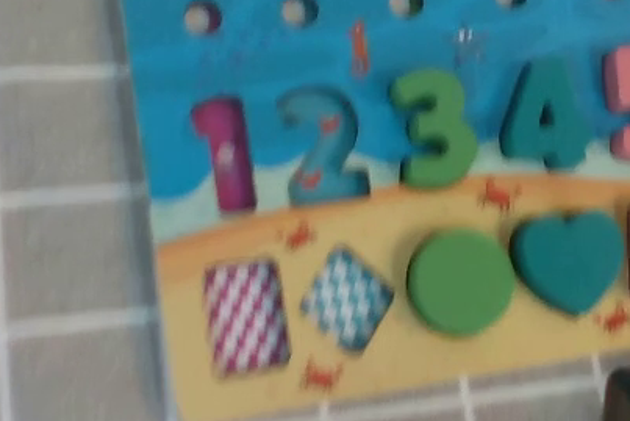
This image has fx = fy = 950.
(1) Measure the width of the teal heart from the image.
Solution: 3.6 centimeters
(2) I'd like to know the width of the green circle.
Solution: 3.5 centimeters
(3) how far between the board seen at (280, 55) and the teal heart seen at (571, 263)
Solution: 11.8 centimeters
